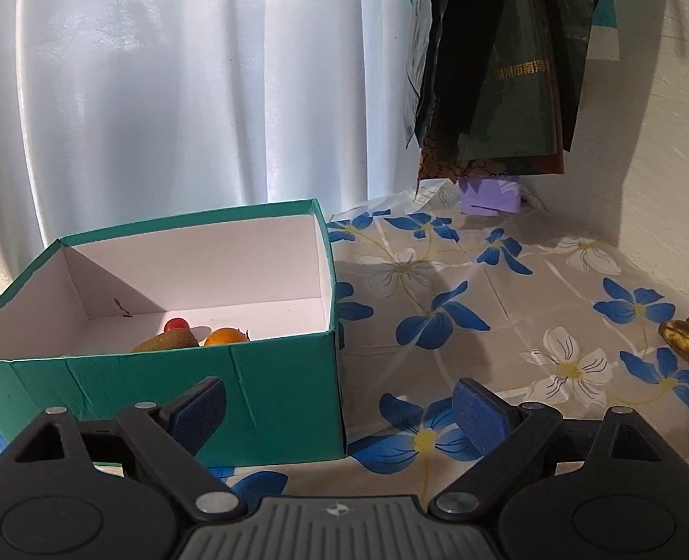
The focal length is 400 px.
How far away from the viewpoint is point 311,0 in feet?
1.460

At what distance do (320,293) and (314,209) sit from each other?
0.094 meters

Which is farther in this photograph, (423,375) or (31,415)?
(423,375)

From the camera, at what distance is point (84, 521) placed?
0.142 ft

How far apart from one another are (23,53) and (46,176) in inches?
6.81

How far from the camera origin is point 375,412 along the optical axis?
291 millimetres

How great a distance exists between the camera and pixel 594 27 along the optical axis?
1.023 feet

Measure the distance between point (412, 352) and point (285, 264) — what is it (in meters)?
0.153

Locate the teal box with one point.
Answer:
(180, 382)

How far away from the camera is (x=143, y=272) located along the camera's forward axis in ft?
1.284

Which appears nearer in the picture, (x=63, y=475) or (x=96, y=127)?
(x=63, y=475)

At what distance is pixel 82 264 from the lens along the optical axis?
1.231 feet

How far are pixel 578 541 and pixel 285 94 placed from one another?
562 mm

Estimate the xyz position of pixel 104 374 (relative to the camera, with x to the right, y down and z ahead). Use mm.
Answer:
(-135, 53, 198)

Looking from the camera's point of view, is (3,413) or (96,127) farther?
(96,127)

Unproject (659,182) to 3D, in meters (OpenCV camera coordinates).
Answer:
(0.386, -0.120, 0.380)

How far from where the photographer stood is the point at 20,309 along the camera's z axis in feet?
0.930

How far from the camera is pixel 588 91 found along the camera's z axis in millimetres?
442
